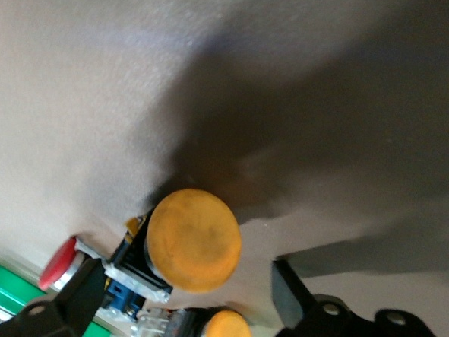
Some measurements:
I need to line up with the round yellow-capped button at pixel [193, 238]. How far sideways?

Right: 5 mm.

